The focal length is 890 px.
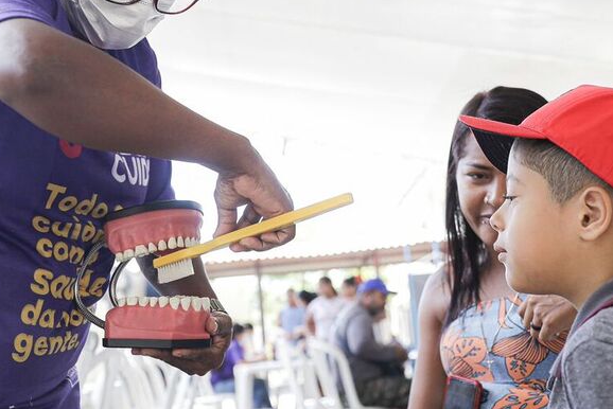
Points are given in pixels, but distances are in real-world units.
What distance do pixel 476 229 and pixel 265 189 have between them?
0.87 meters

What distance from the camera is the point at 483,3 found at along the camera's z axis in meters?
7.68

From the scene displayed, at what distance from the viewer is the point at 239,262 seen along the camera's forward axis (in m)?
15.9

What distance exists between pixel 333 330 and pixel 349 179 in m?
9.18

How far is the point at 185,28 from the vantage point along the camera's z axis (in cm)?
915

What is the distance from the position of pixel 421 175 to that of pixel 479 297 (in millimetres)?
13999

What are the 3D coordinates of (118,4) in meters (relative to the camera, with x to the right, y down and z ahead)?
(-0.26, -0.28, 1.22)

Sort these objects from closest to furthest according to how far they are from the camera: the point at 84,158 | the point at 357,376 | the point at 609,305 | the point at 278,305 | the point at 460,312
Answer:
the point at 609,305, the point at 84,158, the point at 460,312, the point at 357,376, the point at 278,305

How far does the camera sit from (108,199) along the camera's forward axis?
1.20 metres

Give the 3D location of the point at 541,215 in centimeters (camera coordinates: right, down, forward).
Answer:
(27, 1, 105)

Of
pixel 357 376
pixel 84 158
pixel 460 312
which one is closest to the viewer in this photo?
pixel 84 158

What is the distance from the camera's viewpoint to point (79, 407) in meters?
1.33

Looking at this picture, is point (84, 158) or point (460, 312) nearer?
point (84, 158)

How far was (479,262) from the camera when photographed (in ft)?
5.92

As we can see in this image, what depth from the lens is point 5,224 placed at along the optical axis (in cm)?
109

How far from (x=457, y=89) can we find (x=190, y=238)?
942 centimetres

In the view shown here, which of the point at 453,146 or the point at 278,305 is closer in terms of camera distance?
the point at 453,146

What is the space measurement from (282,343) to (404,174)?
7.00 m

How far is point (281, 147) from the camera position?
15.4 meters

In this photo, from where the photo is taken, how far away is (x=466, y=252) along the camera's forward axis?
182 centimetres

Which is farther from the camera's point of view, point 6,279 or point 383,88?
point 383,88

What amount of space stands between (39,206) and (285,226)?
1.05 feet

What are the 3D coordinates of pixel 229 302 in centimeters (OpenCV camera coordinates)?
(-140, 177, 1631)
